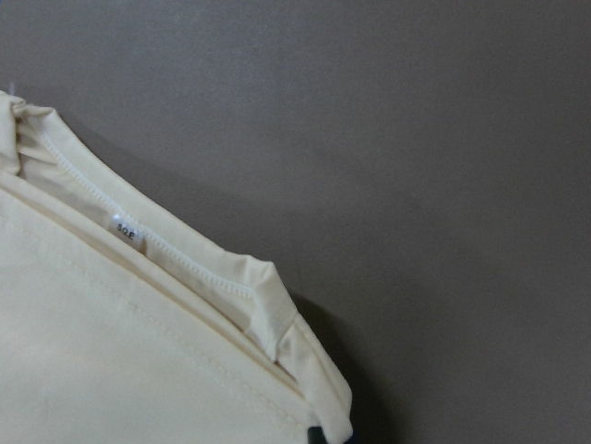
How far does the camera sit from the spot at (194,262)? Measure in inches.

8.0in

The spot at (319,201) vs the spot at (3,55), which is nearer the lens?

The spot at (319,201)

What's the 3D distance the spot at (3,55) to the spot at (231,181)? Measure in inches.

5.9in

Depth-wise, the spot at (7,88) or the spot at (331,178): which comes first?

The spot at (331,178)

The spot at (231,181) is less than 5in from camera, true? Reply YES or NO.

NO

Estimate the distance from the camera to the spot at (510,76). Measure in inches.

7.2in

